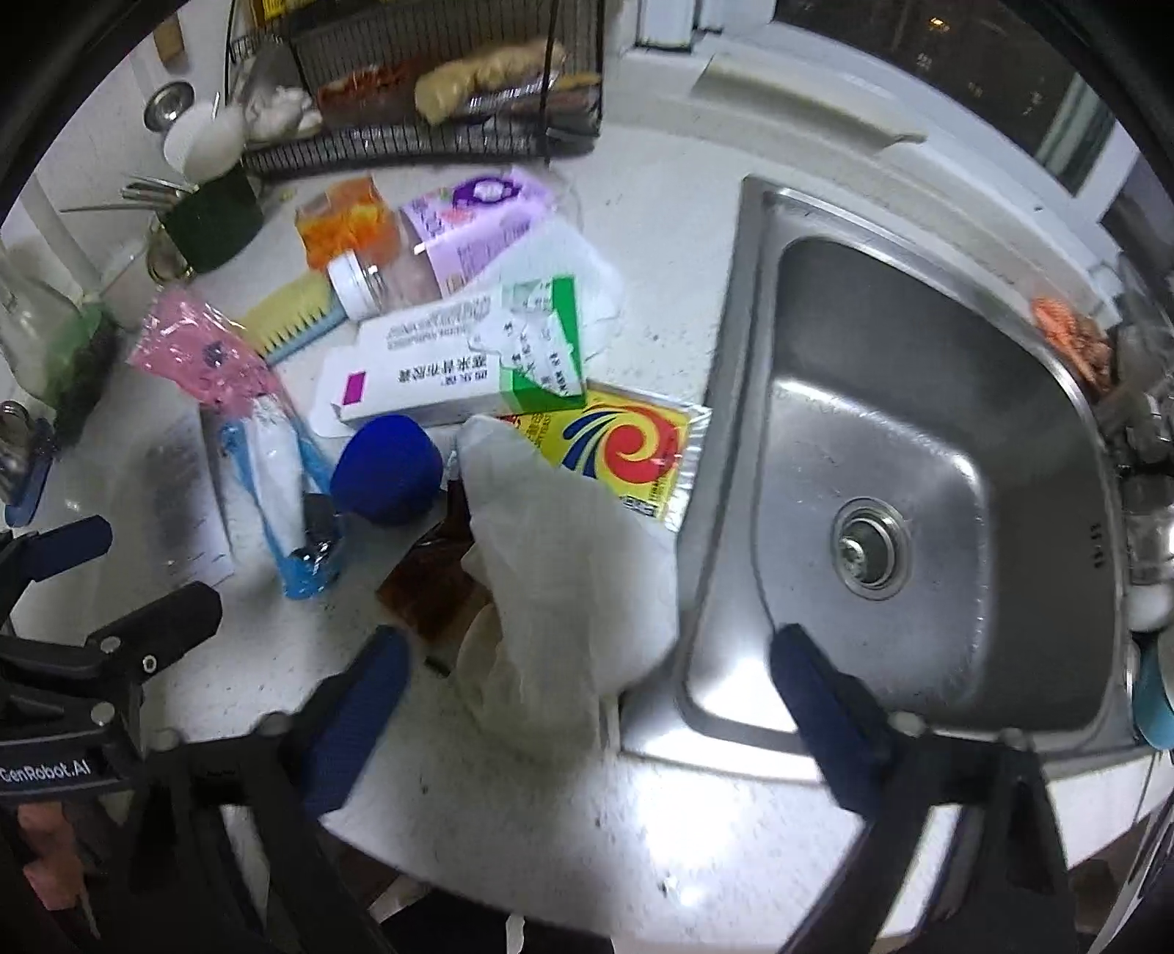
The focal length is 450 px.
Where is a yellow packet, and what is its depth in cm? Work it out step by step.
Position in the image: (637, 442)
Endpoints: (517, 415), (696, 471)
Apparent span = sqrt((696 - 517)^2 + (471 - 415)^2) = 188 px
Actual span: about 8.0 cm
Distance = focal length * actual span / apparent span = 450 * 8.0 / 188 = 19.1 cm
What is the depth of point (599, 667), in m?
0.13
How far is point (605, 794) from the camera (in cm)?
14.2
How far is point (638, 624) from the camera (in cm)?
13.1
